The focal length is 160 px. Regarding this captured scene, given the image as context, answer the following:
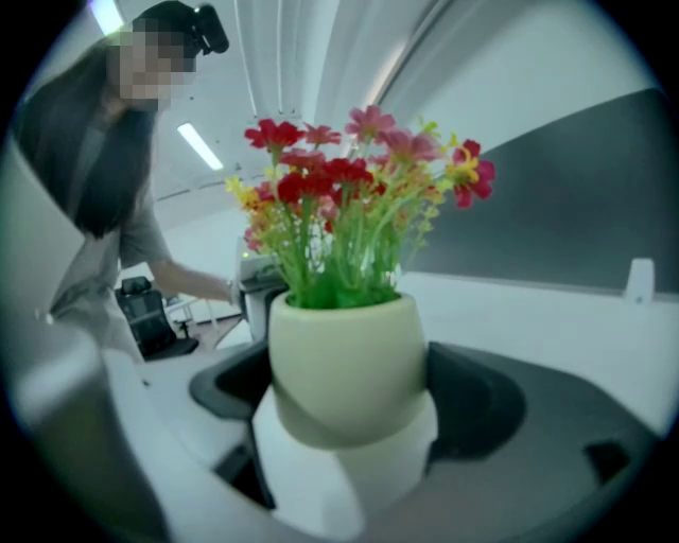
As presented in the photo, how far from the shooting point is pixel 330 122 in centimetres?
94.2

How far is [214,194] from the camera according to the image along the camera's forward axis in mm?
2707

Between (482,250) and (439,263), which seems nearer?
(482,250)

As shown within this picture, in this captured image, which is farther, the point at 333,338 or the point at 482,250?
the point at 482,250

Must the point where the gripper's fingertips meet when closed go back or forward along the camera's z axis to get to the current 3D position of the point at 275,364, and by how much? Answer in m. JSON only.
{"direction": "back", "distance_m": 0.023}

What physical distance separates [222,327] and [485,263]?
12.438ft

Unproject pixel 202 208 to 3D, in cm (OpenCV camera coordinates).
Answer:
(-298.9, -129.7, 268.6)

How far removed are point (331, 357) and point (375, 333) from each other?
0.075 feet

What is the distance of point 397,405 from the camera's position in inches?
2.76

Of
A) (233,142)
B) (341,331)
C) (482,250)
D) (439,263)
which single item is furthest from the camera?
(233,142)

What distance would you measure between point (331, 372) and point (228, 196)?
393.6 centimetres

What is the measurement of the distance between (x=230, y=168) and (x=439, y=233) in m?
3.52

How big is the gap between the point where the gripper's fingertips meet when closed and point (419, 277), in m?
0.41

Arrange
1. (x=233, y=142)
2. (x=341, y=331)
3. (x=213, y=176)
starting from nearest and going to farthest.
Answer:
(x=341, y=331) < (x=233, y=142) < (x=213, y=176)

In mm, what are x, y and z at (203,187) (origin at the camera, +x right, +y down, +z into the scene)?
(-2972, -1758, 2594)

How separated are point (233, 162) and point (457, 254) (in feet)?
11.29

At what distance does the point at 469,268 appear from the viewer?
308 mm

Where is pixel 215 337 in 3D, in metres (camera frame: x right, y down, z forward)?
(-2.206, 1.225, 2.271)

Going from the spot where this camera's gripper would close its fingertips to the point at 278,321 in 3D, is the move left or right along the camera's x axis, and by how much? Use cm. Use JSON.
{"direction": "left", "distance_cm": 2.7}

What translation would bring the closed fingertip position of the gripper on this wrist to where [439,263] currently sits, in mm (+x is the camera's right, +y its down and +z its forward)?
(266, -66, 274)

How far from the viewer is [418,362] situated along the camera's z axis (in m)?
0.08

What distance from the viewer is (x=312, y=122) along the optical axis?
1.02 metres

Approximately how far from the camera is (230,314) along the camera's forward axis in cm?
311.3

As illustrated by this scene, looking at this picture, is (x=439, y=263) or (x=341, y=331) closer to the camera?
(x=341, y=331)

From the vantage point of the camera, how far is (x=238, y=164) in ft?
7.66

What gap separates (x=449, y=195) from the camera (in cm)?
29.7
